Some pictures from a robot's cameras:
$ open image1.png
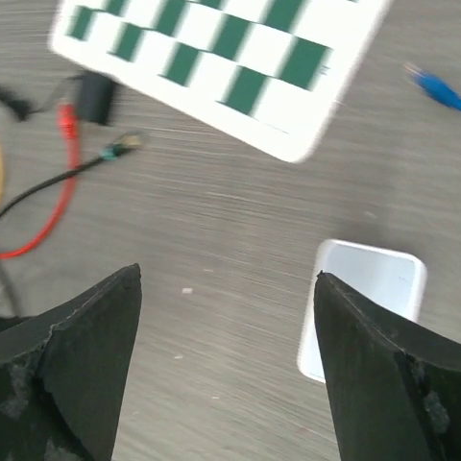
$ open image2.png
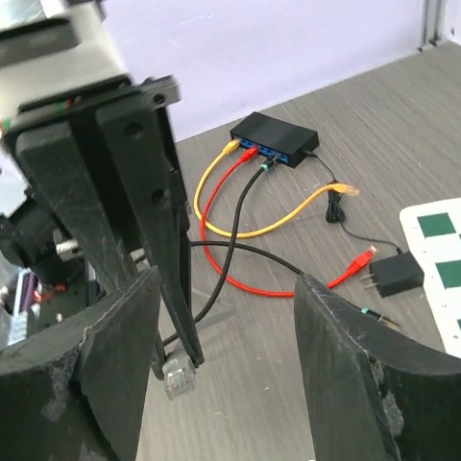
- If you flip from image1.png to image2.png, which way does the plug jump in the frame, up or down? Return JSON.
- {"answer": "down"}
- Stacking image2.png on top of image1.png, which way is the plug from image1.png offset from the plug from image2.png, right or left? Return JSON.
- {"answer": "left"}
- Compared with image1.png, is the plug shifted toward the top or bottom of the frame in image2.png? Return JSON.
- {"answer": "bottom"}
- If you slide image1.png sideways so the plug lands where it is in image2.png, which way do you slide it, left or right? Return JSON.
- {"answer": "right"}
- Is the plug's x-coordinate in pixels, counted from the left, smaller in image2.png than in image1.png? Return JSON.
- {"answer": "no"}
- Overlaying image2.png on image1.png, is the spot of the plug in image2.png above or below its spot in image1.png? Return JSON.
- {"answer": "below"}
